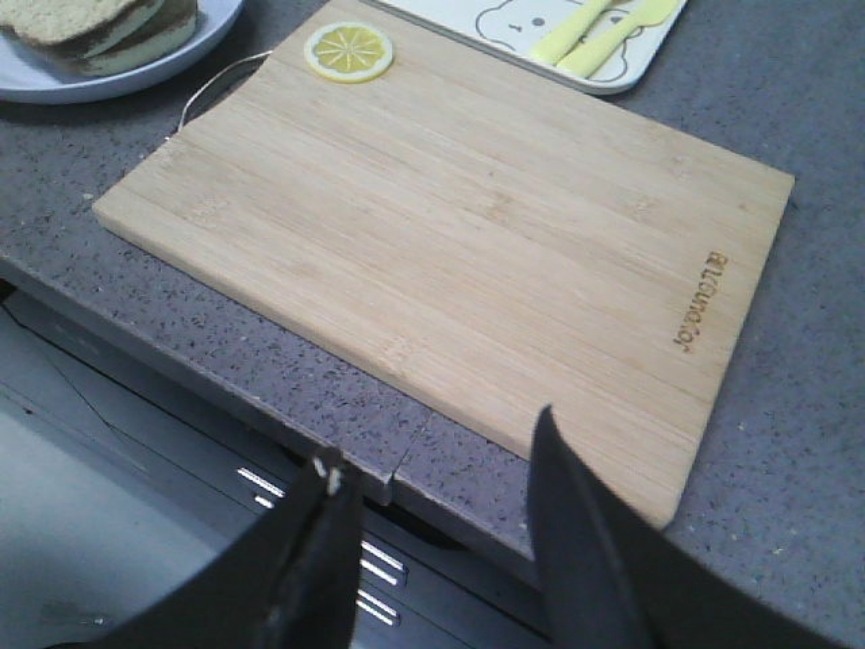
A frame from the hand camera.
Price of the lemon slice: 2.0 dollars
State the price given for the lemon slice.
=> The lemon slice costs 2.0 dollars.
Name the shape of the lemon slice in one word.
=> round
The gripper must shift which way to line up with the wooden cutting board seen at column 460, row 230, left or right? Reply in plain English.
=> To line up with the wooden cutting board seen at column 460, row 230, the gripper must shift right.
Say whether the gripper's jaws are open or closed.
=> open
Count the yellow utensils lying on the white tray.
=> two
